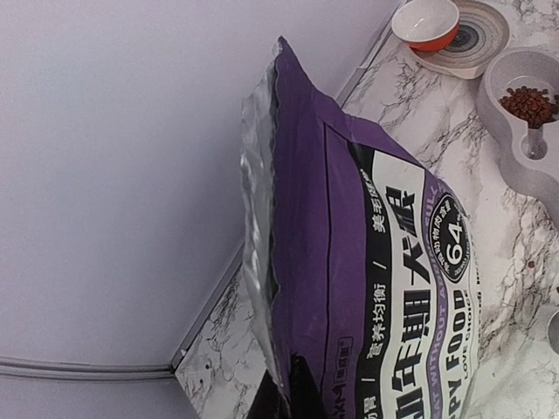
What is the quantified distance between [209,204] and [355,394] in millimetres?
419

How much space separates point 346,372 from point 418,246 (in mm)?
78

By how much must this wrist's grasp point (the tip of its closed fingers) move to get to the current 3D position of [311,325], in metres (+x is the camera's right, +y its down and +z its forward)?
(0.008, -0.015, 0.004)

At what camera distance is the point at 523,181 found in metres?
0.270

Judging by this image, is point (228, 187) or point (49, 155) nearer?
point (49, 155)

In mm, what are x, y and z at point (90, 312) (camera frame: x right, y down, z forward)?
(-343, 170, 423)

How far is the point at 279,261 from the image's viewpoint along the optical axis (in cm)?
8.1

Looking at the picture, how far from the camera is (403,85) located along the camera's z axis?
1.417ft

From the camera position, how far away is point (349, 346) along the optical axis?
10.6 centimetres

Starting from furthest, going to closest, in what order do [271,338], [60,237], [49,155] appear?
[60,237] > [49,155] > [271,338]

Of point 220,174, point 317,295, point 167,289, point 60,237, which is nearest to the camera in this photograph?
point 317,295

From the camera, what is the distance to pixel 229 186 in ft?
1.601

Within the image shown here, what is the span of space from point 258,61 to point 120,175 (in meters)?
0.261

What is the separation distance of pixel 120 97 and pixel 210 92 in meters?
0.129

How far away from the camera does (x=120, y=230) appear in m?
0.400

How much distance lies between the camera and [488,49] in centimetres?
33.8

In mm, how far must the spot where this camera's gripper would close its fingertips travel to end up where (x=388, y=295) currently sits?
56

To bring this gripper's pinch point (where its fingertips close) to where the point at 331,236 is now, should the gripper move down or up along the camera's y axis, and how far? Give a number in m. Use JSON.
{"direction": "up", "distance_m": 0.045}

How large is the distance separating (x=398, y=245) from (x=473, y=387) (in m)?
0.286

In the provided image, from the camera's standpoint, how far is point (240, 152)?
0.467m

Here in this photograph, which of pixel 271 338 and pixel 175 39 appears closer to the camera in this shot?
pixel 271 338

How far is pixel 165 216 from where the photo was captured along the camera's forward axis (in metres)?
0.440

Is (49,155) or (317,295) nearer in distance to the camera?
(317,295)

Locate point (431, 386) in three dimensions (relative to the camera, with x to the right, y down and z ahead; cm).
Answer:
(8.4, 9.7, 13.5)

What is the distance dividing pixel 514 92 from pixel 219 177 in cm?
47.6

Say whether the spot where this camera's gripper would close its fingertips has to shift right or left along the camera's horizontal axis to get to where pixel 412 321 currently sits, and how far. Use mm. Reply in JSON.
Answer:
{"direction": "right", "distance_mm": 61}

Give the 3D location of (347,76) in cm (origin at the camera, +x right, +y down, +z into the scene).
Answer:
(11.9, -26.8, 51.7)
